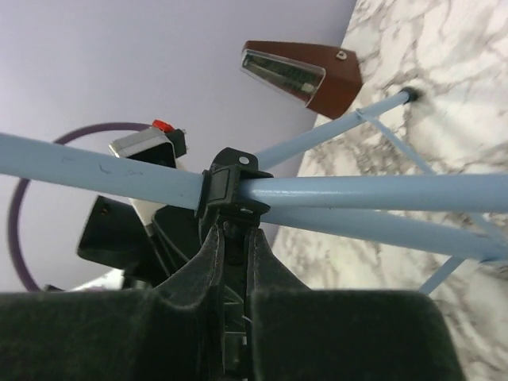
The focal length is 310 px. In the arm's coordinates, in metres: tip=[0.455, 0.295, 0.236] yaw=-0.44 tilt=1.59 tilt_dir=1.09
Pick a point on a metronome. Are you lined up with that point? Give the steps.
Metronome: pixel (320, 75)
Where the gripper would land if lowered straight down: right of the picture
Gap right in the picture ~ -0.078 m
Gap up in the picture ~ 0.408 m
Picture right, in the arm's axes = (cos(yaw), sin(yaw)) = (cos(-0.44), sin(-0.44)) = (0.905, -0.426)
Picture up, in the arm's axes = (-sin(yaw), cos(yaw)) = (0.426, 0.905)
Move = gap right * picture right + gap up * picture up = -0.078 * (0.905, -0.426) + 0.408 * (0.426, 0.905) = (0.103, 0.402) m
Goal = tip + move = (0.455, 0.295) + (0.103, 0.402) = (0.558, 0.697) m
Length of the move = sqrt(0.103**2 + 0.402**2) = 0.415 m
Lined up (within 0.02 m)? 0.415 >= 0.02, so no
